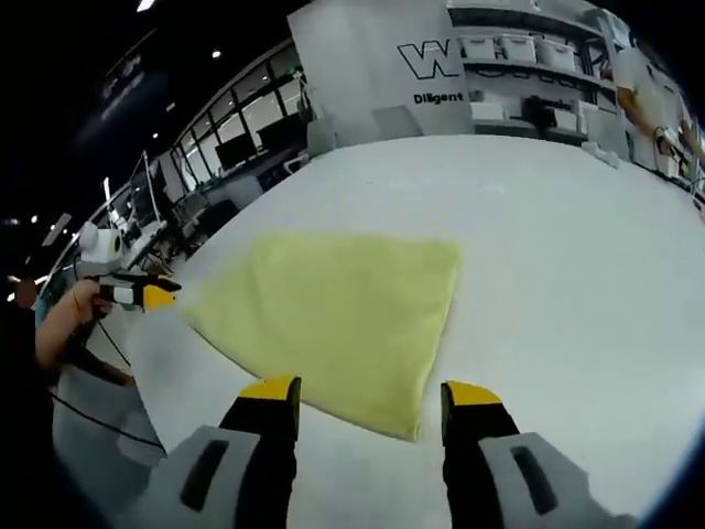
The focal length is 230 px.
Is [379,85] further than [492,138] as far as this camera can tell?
Yes

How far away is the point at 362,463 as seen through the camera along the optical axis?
12.3 cm

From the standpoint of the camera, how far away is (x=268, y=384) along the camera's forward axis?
9.3 cm

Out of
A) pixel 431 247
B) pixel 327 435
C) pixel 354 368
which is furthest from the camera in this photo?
pixel 431 247

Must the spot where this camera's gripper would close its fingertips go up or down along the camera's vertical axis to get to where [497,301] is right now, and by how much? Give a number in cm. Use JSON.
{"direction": "up", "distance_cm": 3.2}

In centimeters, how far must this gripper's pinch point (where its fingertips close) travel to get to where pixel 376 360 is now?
5.9

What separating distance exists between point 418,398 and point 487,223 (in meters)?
0.247

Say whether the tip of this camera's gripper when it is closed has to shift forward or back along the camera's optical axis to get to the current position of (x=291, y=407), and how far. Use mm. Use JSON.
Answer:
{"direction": "back", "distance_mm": 48}

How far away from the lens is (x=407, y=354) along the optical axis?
182mm

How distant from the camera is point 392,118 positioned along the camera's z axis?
1.635m

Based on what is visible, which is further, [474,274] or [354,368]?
[474,274]

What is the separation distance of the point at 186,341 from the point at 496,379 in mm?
390

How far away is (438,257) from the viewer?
0.253 meters

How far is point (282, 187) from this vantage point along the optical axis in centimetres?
73.2

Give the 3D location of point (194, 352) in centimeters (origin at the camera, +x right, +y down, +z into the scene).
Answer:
(-23.6, 10.4, 24.4)

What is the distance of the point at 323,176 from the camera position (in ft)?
2.194

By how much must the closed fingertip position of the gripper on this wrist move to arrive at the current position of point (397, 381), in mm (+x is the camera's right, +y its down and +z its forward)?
(13, 26, 38)

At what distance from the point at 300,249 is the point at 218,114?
5.058m

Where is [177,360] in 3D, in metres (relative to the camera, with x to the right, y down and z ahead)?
(-0.273, 0.123, 0.239)

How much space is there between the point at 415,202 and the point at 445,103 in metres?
2.342

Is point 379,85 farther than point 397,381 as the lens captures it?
Yes

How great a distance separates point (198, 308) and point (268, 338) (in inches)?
7.83

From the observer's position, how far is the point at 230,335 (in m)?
0.250

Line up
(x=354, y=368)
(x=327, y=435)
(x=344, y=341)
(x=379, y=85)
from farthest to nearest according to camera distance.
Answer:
(x=379, y=85) > (x=344, y=341) > (x=354, y=368) > (x=327, y=435)

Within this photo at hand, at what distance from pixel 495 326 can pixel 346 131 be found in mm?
2615

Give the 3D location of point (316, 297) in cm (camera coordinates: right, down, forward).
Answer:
(-5.6, 2.4, 26.1)

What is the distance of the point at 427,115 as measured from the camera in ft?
6.516
